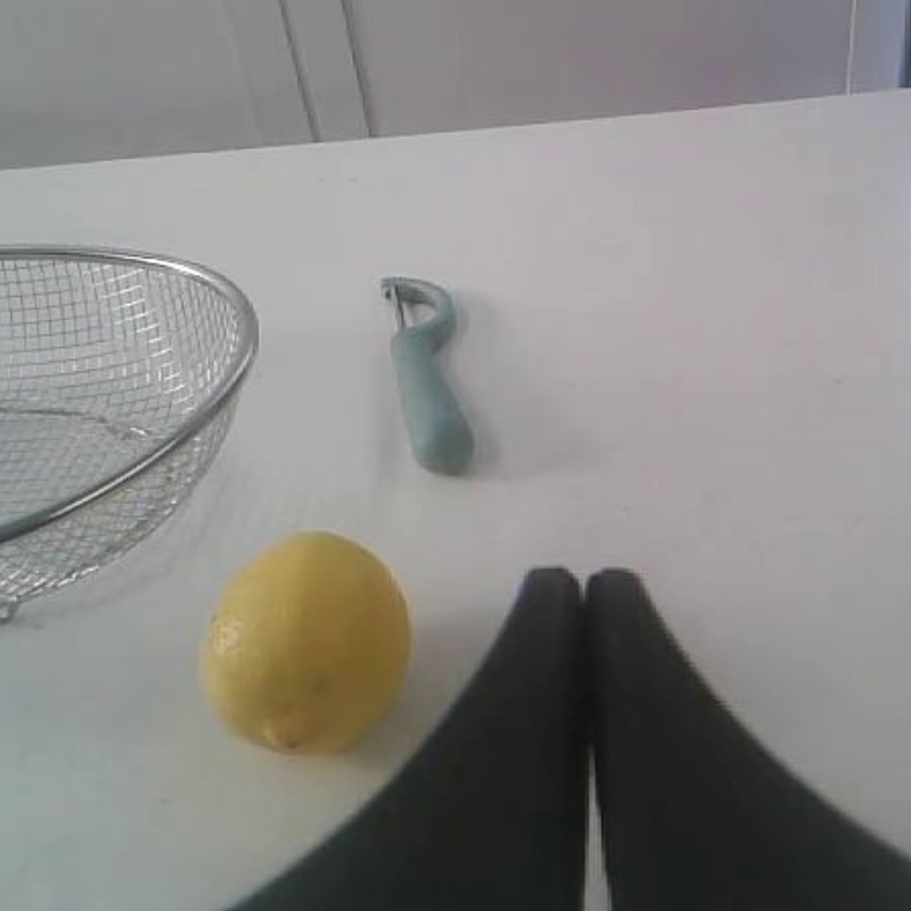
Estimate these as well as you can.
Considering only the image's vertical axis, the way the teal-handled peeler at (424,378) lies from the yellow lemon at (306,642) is up.
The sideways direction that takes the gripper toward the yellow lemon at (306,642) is left.
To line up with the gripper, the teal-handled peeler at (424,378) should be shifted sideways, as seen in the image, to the right.
